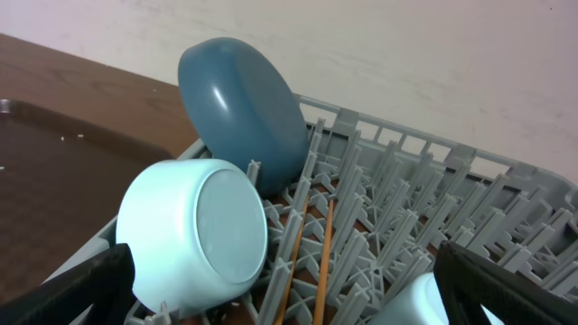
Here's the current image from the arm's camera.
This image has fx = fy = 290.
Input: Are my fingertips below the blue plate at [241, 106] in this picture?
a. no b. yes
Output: b. yes
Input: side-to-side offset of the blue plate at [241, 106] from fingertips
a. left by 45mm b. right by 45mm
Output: a. left by 45mm
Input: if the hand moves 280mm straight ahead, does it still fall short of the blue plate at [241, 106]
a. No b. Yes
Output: a. No
